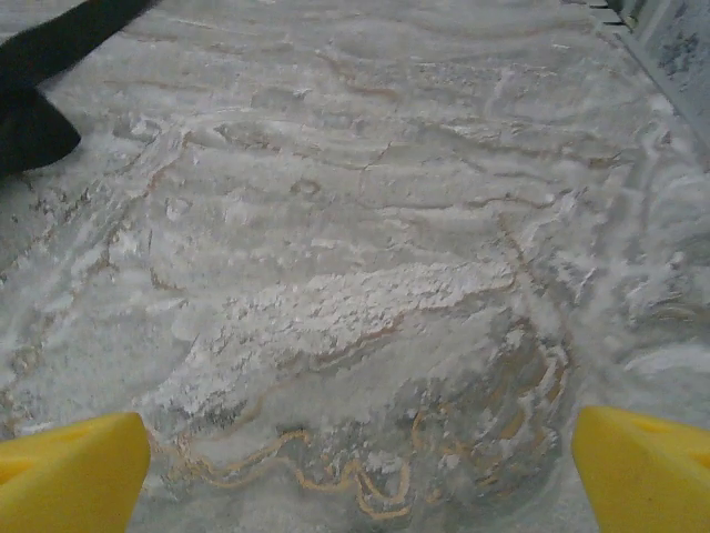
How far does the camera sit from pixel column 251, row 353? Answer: around 167 mm
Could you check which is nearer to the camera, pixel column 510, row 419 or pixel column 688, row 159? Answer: pixel column 510, row 419
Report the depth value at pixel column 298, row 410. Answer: around 155 mm
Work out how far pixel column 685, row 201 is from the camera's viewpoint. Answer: around 223 mm
